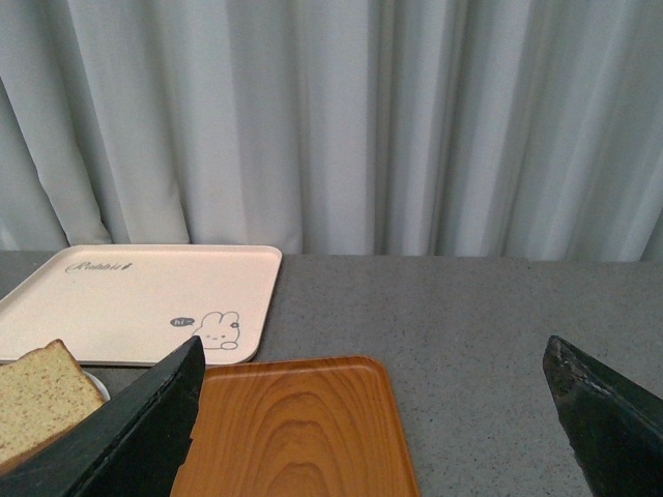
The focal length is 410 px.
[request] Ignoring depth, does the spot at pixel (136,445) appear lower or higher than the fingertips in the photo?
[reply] lower
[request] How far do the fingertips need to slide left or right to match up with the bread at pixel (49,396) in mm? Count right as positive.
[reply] -262
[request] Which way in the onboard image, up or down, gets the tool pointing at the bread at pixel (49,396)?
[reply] down
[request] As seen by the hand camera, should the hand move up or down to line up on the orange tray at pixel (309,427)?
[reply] down
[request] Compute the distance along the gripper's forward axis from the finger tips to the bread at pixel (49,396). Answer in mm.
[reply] 176
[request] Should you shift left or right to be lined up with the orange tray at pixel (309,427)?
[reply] left
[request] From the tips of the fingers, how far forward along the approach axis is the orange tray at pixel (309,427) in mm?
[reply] 190
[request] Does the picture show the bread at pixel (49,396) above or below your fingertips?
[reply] below
